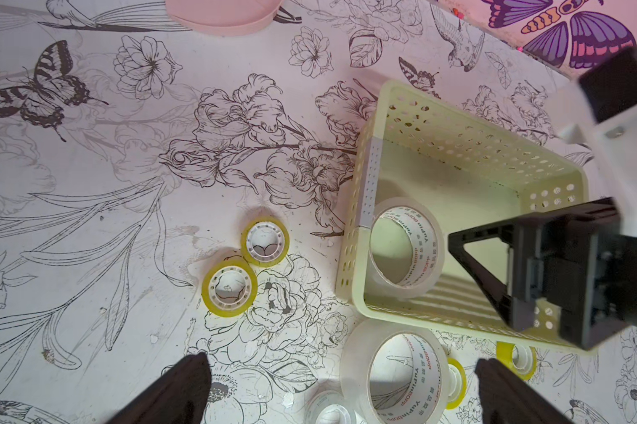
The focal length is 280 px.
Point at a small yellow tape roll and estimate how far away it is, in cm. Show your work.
Position in the image: (522, 365)
Endpoints: (496, 358), (536, 365)
Apparent size = sqrt((536 - 496)^2 + (365 - 358)^2) = 41 px
Actual size ≈ 5.3 cm
Distance = focal length * actual size / apparent size = 280 * 5.3 / 41 = 36.2 cm
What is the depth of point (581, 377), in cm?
40.0
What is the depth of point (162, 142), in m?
0.270
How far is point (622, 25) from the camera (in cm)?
46.0
